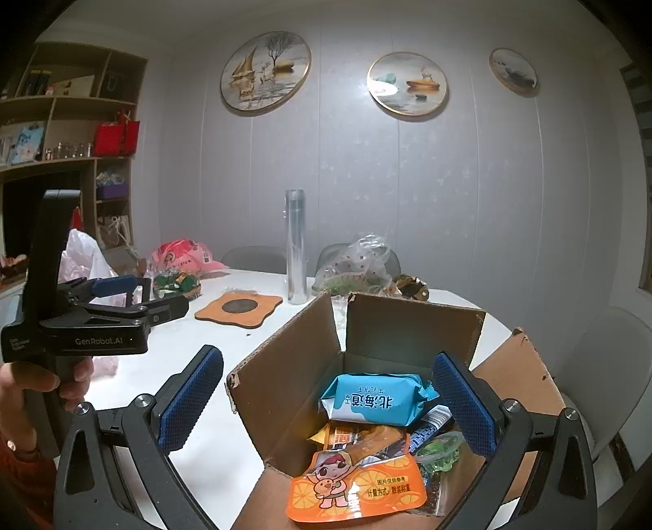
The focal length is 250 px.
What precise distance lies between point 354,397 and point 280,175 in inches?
49.82

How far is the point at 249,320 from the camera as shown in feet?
1.820

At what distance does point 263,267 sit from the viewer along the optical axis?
1.126 m

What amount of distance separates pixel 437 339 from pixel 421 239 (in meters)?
1.033

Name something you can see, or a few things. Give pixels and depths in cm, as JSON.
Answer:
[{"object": "blue pack", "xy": [375, 398], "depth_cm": 18.0}, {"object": "open cardboard box", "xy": [387, 326], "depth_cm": 22.8}, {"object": "green jelly cup", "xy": [442, 451], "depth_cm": 14.5}, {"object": "orange pouch", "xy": [355, 489], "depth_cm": 9.7}]

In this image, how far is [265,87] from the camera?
108.2cm

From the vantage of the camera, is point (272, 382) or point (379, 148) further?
point (379, 148)

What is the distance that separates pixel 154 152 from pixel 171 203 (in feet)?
1.443

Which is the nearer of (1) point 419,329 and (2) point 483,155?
(1) point 419,329

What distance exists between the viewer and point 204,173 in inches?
53.42

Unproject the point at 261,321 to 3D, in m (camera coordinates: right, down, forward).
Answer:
(-0.145, 0.099, 0.552)

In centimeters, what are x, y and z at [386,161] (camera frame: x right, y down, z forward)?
(29.6, -55.4, 108.7)

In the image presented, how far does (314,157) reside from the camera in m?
1.172

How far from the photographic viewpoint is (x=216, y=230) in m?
1.442

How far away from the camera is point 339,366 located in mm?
252

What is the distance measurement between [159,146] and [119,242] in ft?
2.513

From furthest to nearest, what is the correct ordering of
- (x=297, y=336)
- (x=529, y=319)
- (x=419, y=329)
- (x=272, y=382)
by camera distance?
(x=529, y=319) > (x=419, y=329) > (x=297, y=336) > (x=272, y=382)

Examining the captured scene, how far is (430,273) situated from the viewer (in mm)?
1180
